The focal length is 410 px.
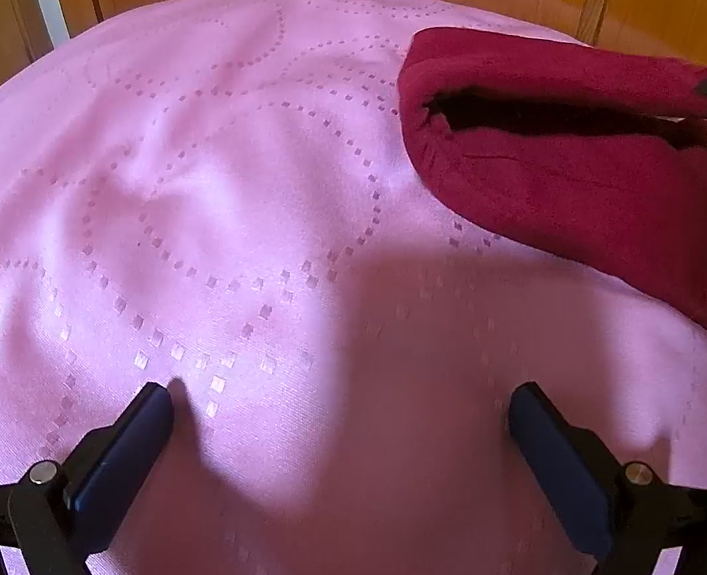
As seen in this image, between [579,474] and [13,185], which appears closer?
[579,474]

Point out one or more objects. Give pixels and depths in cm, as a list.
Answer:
- bedspread (180, 203): 14.6 cm
- garment (591, 177): 15.5 cm

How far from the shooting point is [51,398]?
3.75 inches

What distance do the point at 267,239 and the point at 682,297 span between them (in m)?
0.163

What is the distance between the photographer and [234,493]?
0.090 meters

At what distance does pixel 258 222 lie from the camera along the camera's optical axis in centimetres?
14.2

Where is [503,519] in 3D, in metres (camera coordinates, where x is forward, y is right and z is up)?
(0.089, 0.040, -0.061)

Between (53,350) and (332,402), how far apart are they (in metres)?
0.091

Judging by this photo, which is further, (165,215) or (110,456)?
(165,215)

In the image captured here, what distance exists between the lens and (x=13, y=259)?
122mm

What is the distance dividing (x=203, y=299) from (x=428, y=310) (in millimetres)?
70

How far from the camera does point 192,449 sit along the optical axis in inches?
3.76

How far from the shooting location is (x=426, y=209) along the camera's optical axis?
0.152 metres

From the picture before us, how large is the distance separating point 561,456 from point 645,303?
8.7 centimetres

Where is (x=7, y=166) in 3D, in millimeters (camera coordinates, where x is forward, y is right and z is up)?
(156, -189, 65)

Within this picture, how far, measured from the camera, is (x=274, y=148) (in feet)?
0.546

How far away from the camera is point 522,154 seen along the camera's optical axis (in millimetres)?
162
